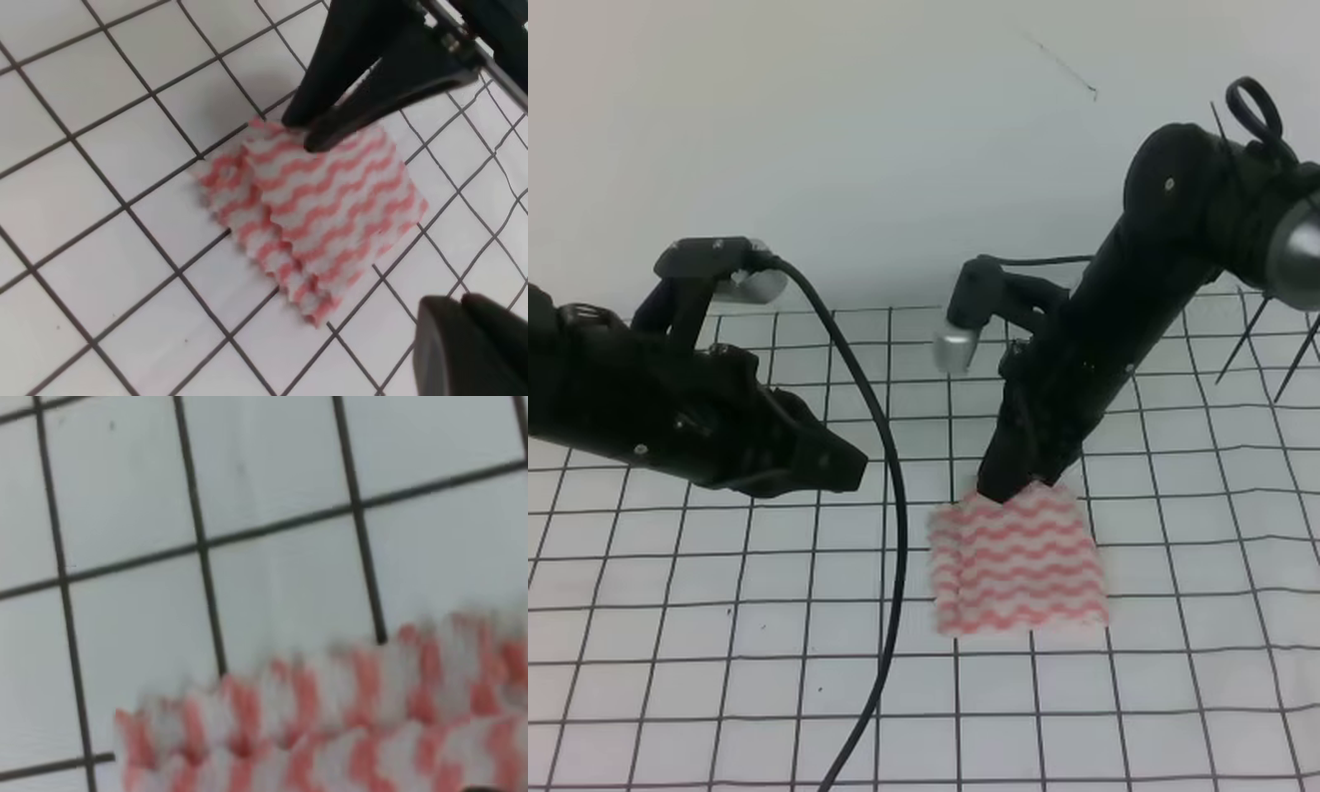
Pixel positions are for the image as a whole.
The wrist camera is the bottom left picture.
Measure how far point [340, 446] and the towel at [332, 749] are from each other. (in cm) Best guess: 8.2 centimeters.
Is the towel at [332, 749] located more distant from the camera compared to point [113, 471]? No
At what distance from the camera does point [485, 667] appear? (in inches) The camera is 6.8 inches from point [485, 667].
